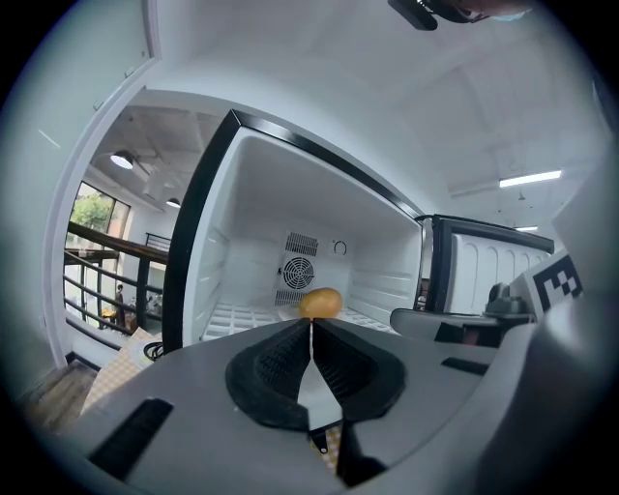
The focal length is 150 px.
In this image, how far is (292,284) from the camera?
0.366m

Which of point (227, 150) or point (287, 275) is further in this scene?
point (287, 275)

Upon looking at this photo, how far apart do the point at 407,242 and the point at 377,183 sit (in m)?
0.171

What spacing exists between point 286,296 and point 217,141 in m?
0.340

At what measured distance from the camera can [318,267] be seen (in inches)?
15.86

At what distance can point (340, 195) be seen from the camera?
0.229 metres

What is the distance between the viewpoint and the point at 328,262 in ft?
1.369

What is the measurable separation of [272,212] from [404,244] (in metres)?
0.323

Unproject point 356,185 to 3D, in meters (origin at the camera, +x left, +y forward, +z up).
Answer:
(-0.066, 0.197, 0.091)

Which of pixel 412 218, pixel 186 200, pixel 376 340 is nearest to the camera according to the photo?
pixel 376 340

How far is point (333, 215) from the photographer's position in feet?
1.025

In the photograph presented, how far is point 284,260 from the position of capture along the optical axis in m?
0.360

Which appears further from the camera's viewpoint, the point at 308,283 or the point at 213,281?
the point at 308,283

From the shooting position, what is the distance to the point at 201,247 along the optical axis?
11.3 cm

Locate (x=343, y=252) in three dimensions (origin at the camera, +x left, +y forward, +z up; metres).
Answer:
(-0.103, 0.444, -0.017)

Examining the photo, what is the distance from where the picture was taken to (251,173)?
190mm

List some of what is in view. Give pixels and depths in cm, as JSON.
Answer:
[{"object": "fan", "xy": [298, 270], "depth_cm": 37.4}]
